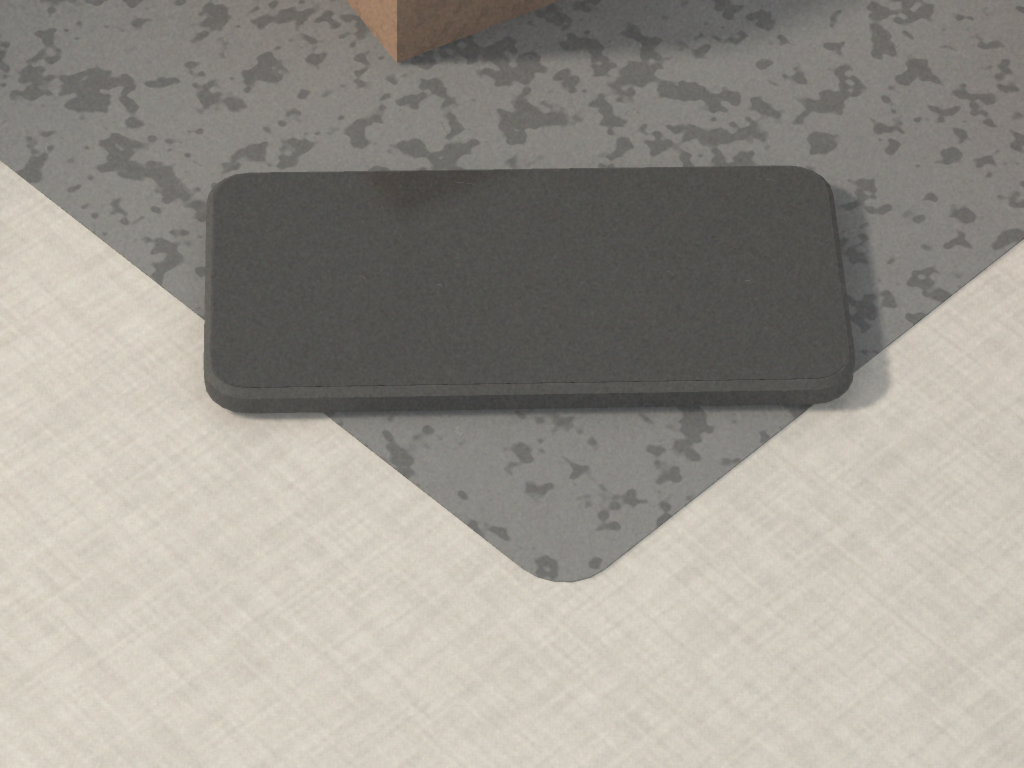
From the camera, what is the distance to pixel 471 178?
905 mm

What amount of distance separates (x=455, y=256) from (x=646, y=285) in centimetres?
4.5

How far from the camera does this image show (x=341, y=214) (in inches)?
35.28

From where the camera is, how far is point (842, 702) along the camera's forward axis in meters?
0.815

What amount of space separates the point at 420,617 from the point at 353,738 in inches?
1.40

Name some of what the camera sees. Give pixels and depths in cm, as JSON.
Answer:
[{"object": "phone", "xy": [524, 289], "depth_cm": 88.1}]

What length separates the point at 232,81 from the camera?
0.937 metres

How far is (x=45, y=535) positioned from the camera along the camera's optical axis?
841mm

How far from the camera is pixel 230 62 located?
942mm

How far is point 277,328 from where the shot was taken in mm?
872

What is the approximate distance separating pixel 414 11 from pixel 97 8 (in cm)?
8.3

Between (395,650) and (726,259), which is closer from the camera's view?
(395,650)

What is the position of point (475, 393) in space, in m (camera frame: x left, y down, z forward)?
(0.008, 0.002, 0.862)

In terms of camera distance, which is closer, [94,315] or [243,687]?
[243,687]

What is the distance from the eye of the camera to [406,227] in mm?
894

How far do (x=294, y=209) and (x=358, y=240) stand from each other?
0.060 ft

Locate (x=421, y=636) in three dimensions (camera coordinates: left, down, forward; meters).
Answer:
(0.020, 0.055, 0.824)
